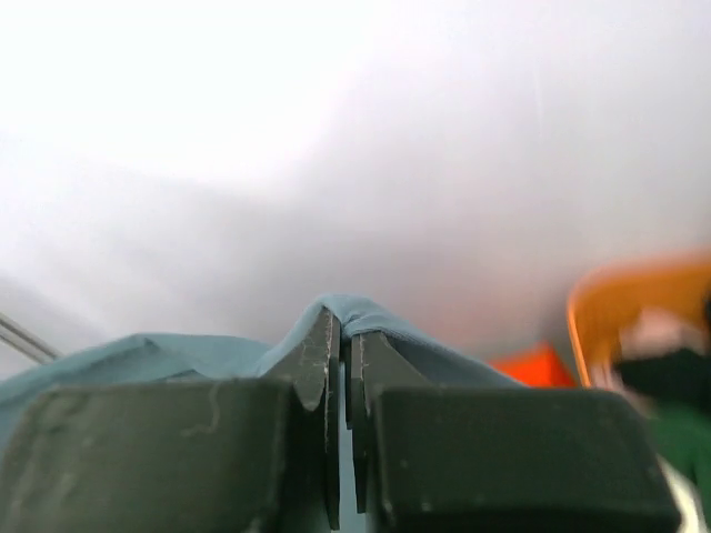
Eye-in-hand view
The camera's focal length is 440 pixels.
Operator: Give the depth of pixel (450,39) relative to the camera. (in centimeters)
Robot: 39.6 centimeters
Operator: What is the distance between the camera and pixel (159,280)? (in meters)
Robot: 0.679 meters
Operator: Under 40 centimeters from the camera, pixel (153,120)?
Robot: no
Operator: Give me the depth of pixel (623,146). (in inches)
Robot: 17.8 inches
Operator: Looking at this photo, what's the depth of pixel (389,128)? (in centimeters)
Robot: 46.4 centimeters
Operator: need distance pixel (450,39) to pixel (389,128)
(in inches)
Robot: 4.1 inches
